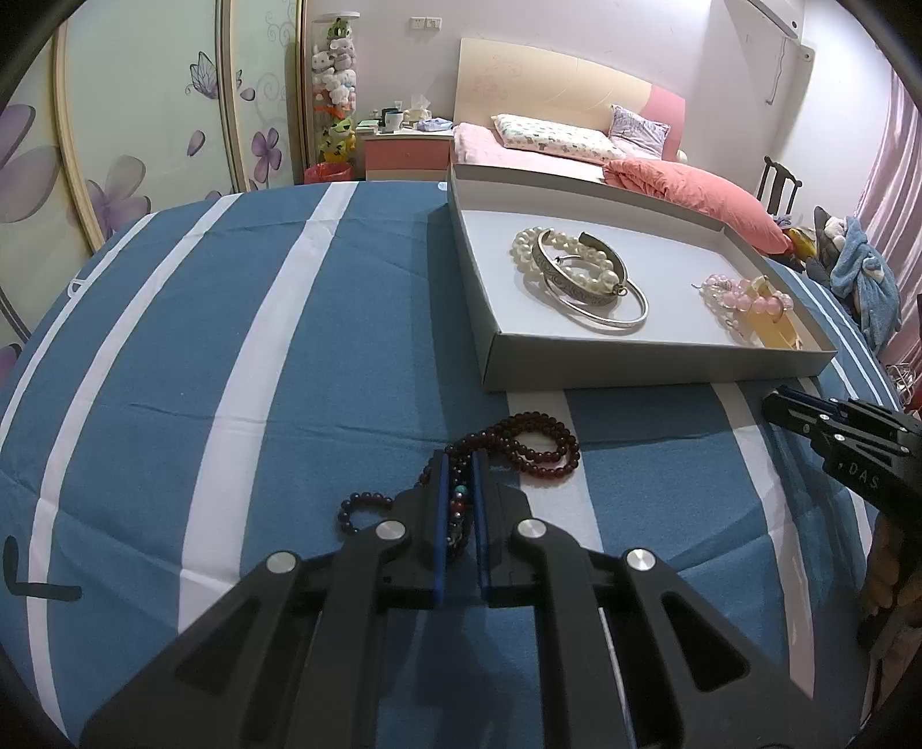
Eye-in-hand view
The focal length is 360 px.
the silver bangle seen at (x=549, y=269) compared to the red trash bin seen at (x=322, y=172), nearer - the silver bangle
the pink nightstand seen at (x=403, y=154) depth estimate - 59 inches
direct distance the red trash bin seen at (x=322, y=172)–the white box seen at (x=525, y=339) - 73 inches
